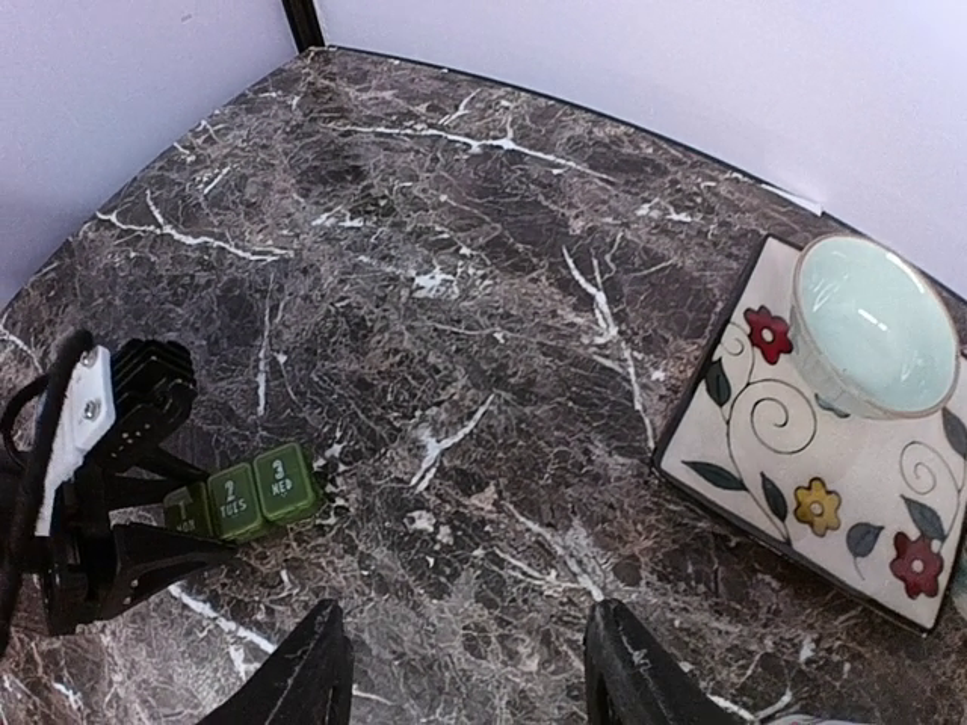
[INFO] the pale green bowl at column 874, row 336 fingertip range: 30 cm.
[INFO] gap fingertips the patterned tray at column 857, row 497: 27 cm.
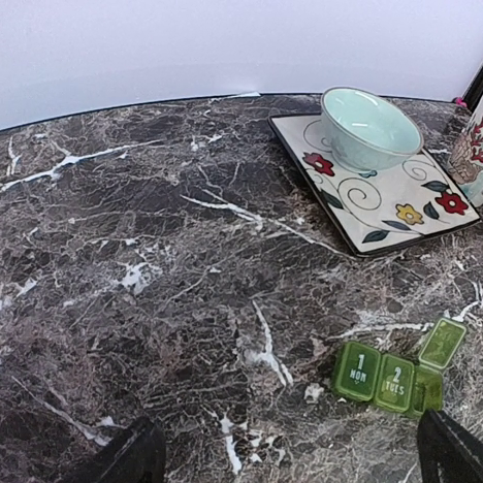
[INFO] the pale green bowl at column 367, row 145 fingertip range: 28 cm.
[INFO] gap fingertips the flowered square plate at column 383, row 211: 30 cm.
